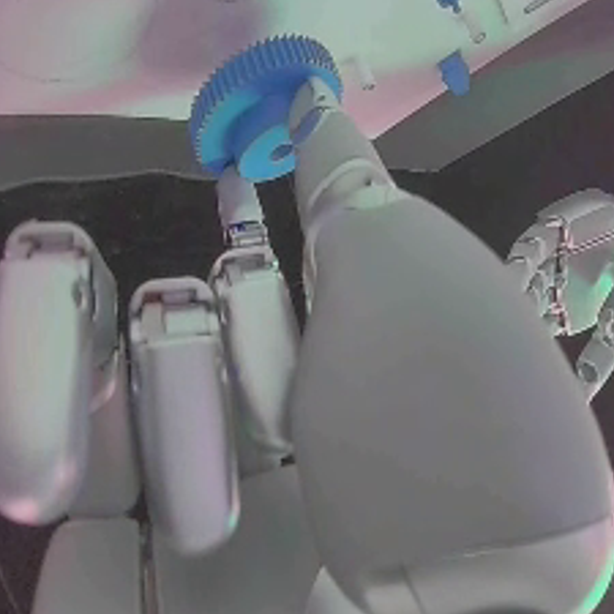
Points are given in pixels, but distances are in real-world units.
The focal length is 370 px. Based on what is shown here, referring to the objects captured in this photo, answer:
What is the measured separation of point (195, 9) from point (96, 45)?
40 mm

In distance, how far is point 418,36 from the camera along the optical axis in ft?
0.652

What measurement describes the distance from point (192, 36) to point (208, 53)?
0.048 ft

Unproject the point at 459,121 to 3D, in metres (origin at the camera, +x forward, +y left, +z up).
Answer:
(0.428, -0.201, 0.194)

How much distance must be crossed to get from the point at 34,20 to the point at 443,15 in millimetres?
208

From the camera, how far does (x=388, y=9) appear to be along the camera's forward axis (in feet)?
0.532

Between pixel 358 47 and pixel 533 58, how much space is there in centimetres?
23.5

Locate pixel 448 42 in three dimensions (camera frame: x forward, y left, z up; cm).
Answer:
(21.6, -9.9, 14.8)

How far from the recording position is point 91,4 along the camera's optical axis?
9.5cm

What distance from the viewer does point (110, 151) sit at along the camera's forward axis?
194 mm

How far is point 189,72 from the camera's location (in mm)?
156

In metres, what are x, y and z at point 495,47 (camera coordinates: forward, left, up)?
(0.243, -0.154, 0.168)

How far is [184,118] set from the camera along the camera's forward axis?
19.4 cm

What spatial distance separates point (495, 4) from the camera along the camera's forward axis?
0.588 ft

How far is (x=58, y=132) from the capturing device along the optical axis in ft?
0.503

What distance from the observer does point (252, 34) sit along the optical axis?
0.486 ft

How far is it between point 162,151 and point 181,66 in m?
0.080

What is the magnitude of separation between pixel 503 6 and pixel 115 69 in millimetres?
220
